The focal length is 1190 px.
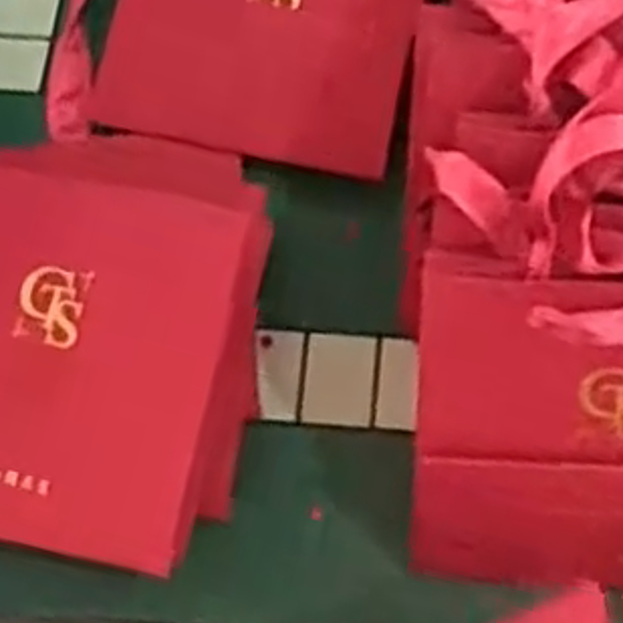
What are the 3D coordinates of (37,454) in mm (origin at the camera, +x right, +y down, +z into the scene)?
(-103, 53, 459)

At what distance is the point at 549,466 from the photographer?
0.429m

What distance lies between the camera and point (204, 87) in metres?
0.549

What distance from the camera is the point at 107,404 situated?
0.455m

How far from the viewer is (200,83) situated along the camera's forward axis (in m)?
0.549

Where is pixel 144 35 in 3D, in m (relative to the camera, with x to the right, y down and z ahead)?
(-0.078, -0.129, 0.547)

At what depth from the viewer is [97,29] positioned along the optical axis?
0.562 meters

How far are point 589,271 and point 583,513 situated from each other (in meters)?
0.097

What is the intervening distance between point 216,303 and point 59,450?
0.264 feet

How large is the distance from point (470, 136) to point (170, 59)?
0.187m

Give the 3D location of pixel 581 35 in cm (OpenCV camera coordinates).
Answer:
(9.4, -9.7, 40.7)

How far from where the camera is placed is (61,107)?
555 millimetres

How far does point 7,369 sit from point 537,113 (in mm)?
223

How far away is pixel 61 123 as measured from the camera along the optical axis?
0.554 metres

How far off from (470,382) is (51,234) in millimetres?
181

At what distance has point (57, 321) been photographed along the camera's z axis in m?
0.463

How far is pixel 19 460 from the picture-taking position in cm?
45.8
